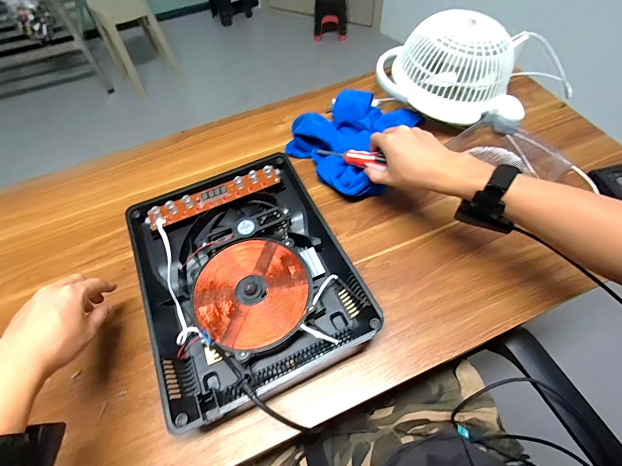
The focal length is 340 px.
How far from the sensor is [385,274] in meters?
0.506

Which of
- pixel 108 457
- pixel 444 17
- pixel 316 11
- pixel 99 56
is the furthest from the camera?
pixel 316 11

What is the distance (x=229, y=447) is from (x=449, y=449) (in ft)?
1.064

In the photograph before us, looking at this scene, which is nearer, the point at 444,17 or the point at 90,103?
the point at 444,17

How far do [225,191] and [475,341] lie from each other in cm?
42.6

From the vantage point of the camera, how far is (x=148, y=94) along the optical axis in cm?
202.9

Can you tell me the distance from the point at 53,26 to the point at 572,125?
242.1cm

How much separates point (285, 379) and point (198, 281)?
177 millimetres

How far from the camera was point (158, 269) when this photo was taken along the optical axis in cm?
50.0

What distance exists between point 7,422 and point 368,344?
0.372m

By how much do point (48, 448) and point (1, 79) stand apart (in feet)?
8.001

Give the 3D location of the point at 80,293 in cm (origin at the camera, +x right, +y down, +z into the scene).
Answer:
(-25.6, 6.7, 37.5)

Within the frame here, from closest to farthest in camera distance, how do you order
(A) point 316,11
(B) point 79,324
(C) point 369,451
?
(B) point 79,324 < (C) point 369,451 < (A) point 316,11

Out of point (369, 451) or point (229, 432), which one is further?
point (369, 451)

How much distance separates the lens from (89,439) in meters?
0.411

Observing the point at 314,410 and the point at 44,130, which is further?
the point at 44,130

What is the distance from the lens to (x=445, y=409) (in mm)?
544

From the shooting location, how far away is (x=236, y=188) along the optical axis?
0.545 meters

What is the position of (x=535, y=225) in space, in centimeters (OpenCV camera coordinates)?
(25.0, -0.8, 37.7)

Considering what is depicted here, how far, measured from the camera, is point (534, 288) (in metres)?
0.486

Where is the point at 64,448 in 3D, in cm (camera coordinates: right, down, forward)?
(-29.5, 25.8, 40.5)

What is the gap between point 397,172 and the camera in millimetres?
469

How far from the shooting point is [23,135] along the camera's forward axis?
2.029 metres
